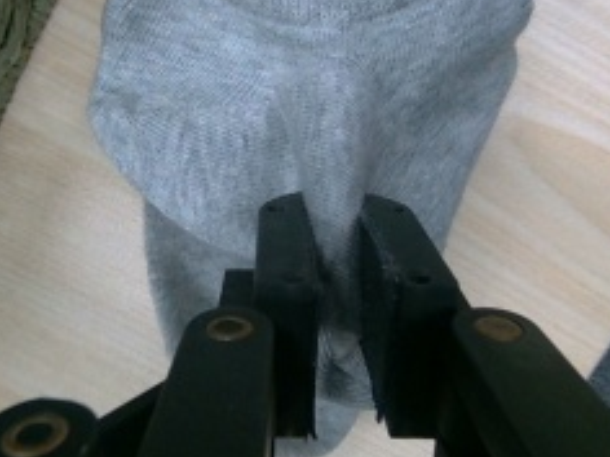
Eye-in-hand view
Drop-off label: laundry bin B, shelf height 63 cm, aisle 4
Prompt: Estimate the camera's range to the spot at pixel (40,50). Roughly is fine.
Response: 155 mm.

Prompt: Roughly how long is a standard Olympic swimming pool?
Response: An Olympic swimming pool is 50 metres long.

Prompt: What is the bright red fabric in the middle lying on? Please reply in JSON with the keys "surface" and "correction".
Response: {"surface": "pale wood-grain surface", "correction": "The fabric in the middle is grey, not bright red."}

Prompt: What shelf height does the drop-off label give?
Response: The label gives a shelf height of 63 cm.

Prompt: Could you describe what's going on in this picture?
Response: A black two-fingered gripper reaches in from the bottom and pinches a fold of soft grey knitted fabric that looks like a sock. The fabric lies on a pale surface with a wood grain. A bit of green textured material shows in the top left corner, and something dark bluish-grey peeks in at the right edge.

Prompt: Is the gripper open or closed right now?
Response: Mostly closed, pinching fabric

